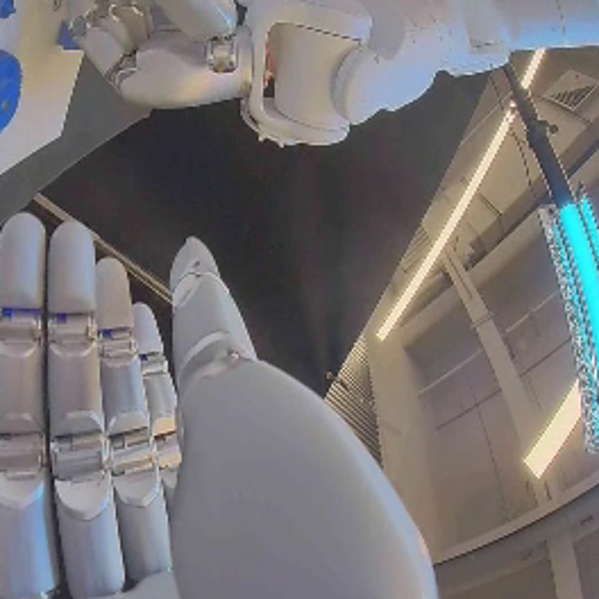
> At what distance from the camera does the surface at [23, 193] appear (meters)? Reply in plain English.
In camera coordinates, the surface at [23, 193] has a depth of 0.27 m.
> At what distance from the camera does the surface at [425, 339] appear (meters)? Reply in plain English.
In camera coordinates, the surface at [425, 339] has a depth of 3.08 m.
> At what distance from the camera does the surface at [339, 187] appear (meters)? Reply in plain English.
In camera coordinates, the surface at [339, 187] has a depth of 1.22 m.
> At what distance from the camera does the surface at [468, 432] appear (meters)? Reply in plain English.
In camera coordinates, the surface at [468, 432] has a depth of 2.56 m.
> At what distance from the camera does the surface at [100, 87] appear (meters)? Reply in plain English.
In camera coordinates, the surface at [100, 87] has a depth of 0.35 m.
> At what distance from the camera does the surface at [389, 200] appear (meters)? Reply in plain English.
In camera coordinates, the surface at [389, 200] has a depth of 1.31 m.
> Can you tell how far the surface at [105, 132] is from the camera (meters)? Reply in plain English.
In this image, the depth of the surface at [105, 132] is roughly 0.46 m.
